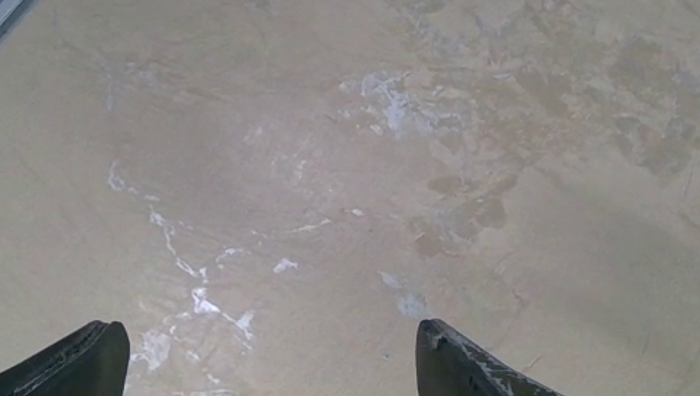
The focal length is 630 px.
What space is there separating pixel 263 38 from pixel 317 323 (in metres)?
0.18

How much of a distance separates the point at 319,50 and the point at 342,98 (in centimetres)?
3.5

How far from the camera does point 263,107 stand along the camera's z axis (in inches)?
14.67

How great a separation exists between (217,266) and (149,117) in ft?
0.32

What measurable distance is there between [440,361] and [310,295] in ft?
0.73

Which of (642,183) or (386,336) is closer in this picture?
(386,336)

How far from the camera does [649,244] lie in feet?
1.24

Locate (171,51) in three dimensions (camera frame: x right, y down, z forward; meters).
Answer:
(-0.108, -0.088, 0.376)

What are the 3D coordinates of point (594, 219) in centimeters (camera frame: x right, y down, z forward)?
(14.1, 1.3, 37.7)

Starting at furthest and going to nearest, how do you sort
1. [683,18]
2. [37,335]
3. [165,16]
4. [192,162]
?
1. [683,18]
2. [165,16]
3. [192,162]
4. [37,335]

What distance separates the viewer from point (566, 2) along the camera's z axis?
421mm

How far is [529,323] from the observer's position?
0.35 metres

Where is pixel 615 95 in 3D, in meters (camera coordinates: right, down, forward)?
(0.163, -0.063, 0.404)

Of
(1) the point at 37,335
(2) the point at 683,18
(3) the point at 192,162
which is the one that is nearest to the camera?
(1) the point at 37,335

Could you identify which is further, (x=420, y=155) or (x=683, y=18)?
(x=683, y=18)

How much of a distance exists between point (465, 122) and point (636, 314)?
5.77 inches

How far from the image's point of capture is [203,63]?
1.236 ft

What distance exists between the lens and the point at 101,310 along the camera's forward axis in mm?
326

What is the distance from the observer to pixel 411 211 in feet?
1.20

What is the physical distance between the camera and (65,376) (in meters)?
0.10

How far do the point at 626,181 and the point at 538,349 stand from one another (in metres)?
0.12

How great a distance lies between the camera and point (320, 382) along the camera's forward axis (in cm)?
32.9
